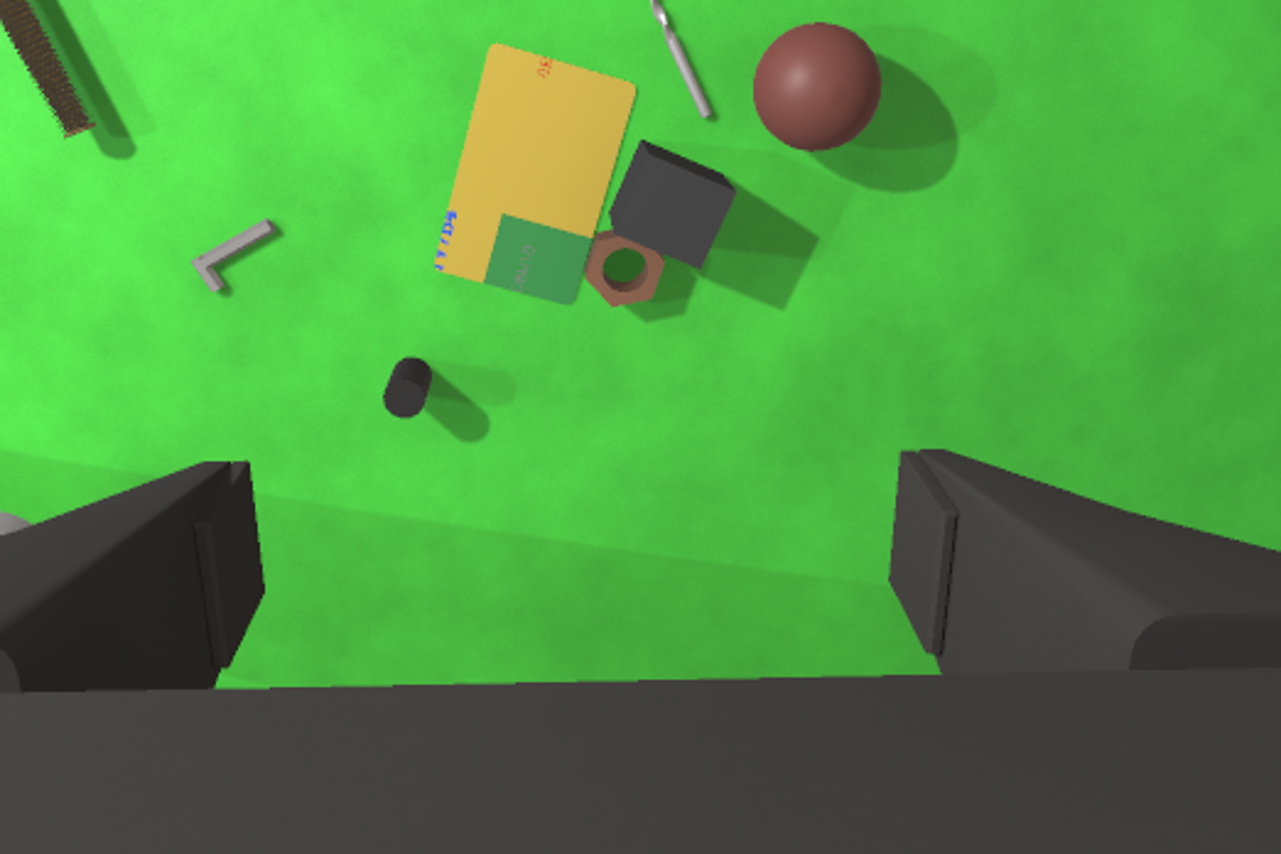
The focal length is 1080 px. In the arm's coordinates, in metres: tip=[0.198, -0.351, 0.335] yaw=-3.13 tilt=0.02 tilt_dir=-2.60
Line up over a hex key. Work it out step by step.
Hex key: pixel (226, 251)
Going straight down, the gripper lands at: (561, 142)
Offset right in the image: about -0.122 m
Offset up in the image: about -0.038 m
Image right, in the arm's axes = (cos(yaw), sin(yaw)) = (cos(-3.13), sin(-3.13)) = (-1.000, -0.012)
Image up, in the arm's axes = (-sin(yaw), cos(yaw)) = (0.012, -1.000)
Move = offset right * image right + offset up * image up = -0.122 * (-1.000, -0.012) + (-0.038) * (0.012, -1.000) = (0.122, 0.039) m
New position = tip + move = (0.198, -0.351) + (0.122, 0.039) = (0.320, -0.312) m
Length of the move = sqrt(0.122^2 + 0.039^2) = 0.128 m
Already lined up (within 0.02 m)? 0.128 >= 0.02, so no
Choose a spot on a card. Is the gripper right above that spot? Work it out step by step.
Card: pixel (533, 173)
Going straight down, the gripper lands at: (561, 142)
Offset right in the image: about -0.010 m
Offset up in the image: about -0.011 m
Image right, in the arm's axes = (cos(yaw), sin(yaw)) = (cos(-3.13), sin(-3.13)) = (-1.000, -0.012)
Image up, in the arm's axes = (-sin(yaw), cos(yaw)) = (0.012, -1.000)
Move = offset right * image right + offset up * image up = -0.010 * (-1.000, -0.012) + (-0.011) * (0.012, -1.000) = (0.010, 0.011) m
New position = tip + move = (0.198, -0.351) + (0.010, 0.011) = (0.208, -0.340) m
Length of the move = sqrt(0.010^2 + 0.011^2) = 0.015 m
Lined up (within 0.02 m)? 0.015 < 0.02, so yes
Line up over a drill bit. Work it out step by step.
Drill bit: pixel (668, 35)
Going straight down, the gripper lands at: (561, 142)
Offset right in the image: about 0.037 m
Offset up in the image: about 0.038 m
Image right, in the arm's axes = (cos(yaw), sin(yaw)) = (cos(-3.13), sin(-3.13)) = (-1.000, -0.012)
Image up, in the arm's axes = (-sin(yaw), cos(yaw)) = (0.012, -1.000)
Move = offset right * image right + offset up * image up = 0.037 * (-1.000, -0.012) + 0.038 * (0.012, -1.000) = (-0.037, -0.038) m
New position = tip + move = (0.198, -0.351) + (-0.037, -0.038) = (0.161, -0.389) m
Length of the move = sqrt((-0.037)^2 + (-0.038)^2) = 0.053 m
Already lined up (within 0.02 m)? 0.053 >= 0.02, so no
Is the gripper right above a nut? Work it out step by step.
Nut: pixel (629, 288)
Going straight down, the gripper lands at: (561, 142)
Offset right in the image: about 0.024 m
Offset up in the image: about -0.052 m
Image right, in the arm's axes = (cos(yaw), sin(yaw)) = (cos(-3.13), sin(-3.13)) = (-1.000, -0.012)
Image up, in the arm's axes = (-sin(yaw), cos(yaw)) = (0.012, -1.000)
Move = offset right * image right + offset up * image up = 0.024 * (-1.000, -0.012) + (-0.052) * (0.012, -1.000) = (-0.025, 0.052) m
New position = tip + move = (0.198, -0.351) + (-0.025, 0.052) = (0.173, -0.299) m
Length of the move = sqrt((-0.025)^2 + 0.052^2) = 0.058 m
Lined up (within 0.02 m)? 0.058 >= 0.02, so no
